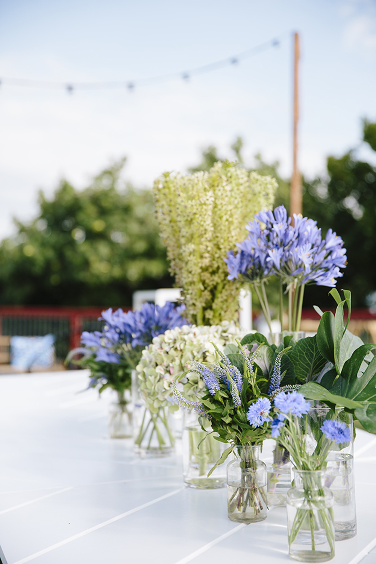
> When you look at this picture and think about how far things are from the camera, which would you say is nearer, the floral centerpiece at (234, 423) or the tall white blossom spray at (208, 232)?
The floral centerpiece
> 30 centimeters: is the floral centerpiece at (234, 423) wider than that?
No
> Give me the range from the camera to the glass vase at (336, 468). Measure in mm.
Approximately 1248 millimeters
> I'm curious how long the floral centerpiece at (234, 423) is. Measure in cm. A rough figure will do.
Approximately 31 centimeters
